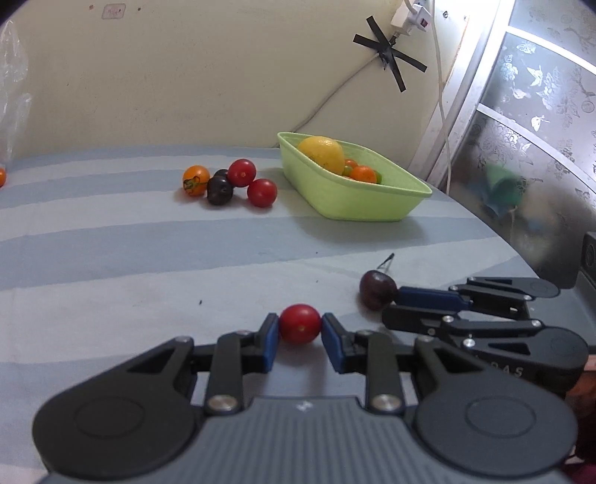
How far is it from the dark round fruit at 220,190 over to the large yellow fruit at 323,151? 13.0cm.
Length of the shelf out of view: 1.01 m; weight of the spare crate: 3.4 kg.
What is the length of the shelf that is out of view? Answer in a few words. 1.01 m
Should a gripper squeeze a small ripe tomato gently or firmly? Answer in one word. Gently
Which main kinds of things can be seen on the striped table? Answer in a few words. small round fruits, a green container, robot grippers
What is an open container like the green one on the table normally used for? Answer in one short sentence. It is used for holding and carrying small items such as fruit.
